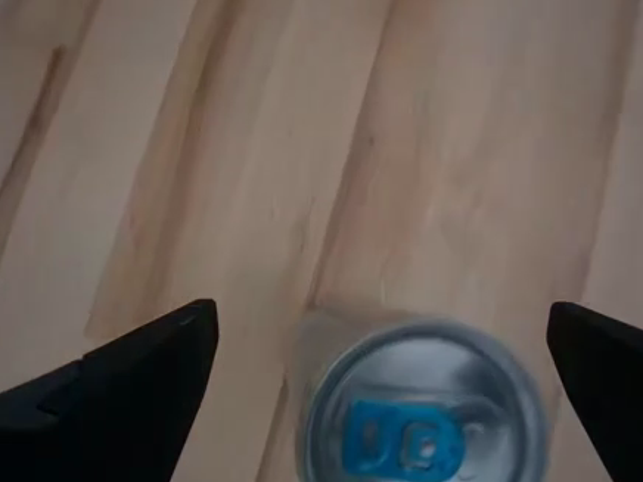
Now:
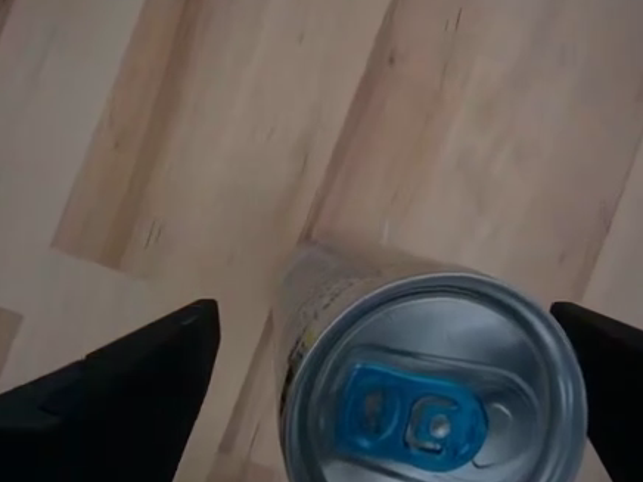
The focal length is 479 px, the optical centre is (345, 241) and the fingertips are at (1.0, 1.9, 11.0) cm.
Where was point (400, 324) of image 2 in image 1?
[386, 366]
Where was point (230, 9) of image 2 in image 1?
[229, 112]
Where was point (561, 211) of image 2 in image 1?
[540, 259]
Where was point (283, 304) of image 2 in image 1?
[295, 364]
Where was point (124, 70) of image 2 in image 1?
[142, 172]
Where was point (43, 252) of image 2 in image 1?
[77, 341]
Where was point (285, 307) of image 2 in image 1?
[297, 367]
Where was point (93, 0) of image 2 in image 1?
[115, 116]
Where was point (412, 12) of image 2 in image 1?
[384, 99]
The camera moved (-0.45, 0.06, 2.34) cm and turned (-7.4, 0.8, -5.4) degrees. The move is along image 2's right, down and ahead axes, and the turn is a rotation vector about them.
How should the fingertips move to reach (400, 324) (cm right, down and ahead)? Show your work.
Match in image 1: (386, 366)
Lens distortion: small
With the camera's turn undone = (386, 366) rotated by (7.4, -0.8, 5.4) degrees = (370, 305)
Disparity in x = 370 − 400 = -30 px
Pixels from centre = 370 − 345 = 25 px
Depth = (focal length × move right − pixels from centre × move ahead) ÷ disparity = (479 × (-0.45) − 25 × 2.34) ÷ (-30) = (-215.55 − 58.5) ÷ (-30) = -274.05 ÷ (-30) = 9.1 cm
Right of the camera = (x − centre x) × depth ÷ focal length = (400 − 345) × 9.1 ÷ 479 = 1.0 cm
Down from the camera = (y − centre y) × depth ÷ focal length = (324 − 241) × 9.1 ÷ 479 = 1.6 cm
From the fingertips = (right, down, depth) − fingertips = (1.0, 1.6, 9.1) − (1.0, 1.9, 11.0) = (0.0, -0.3, -1.9) cm
Would closing now pinch that exact spot? yes
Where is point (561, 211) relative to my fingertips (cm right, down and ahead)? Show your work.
Match in image 1: (540, 259)
Lens distortion: small
With the camera's turn undone = (540, 259) rotated by (7.4, -0.8, 5.4) degrees = (533, 215)
Disparity in x = 533 − 561 = -28 px
Pixels from centre = 533 − 345 = 188 px
Depth = (focal length × move right − pixels from centre × move ahead) ÷ disparity = (479 × (-0.45) − 188 × 2.34) ÷ (-28) = (-215.55 − 439.92) ÷ (-28) = -655.47 ÷ (-28) = 23.4 cm
Right of the camera = (x − centre x) × depth ÷ focal length = (561 − 345) × 23.4 ÷ 479 = 10.6 cm
Down from the camera = (y − centre y) × depth ÷ focal length = (211 − 241) × 23.4 ÷ 479 = -1.5 cm
From the fingertips = (right, down, depth) − fingertips = (10.6, -1.5, 23.4) − (1.0, 1.9, 11.0) = (9.6, -3.4, 12.4) cm
Would closing now pinch that exact spot? no
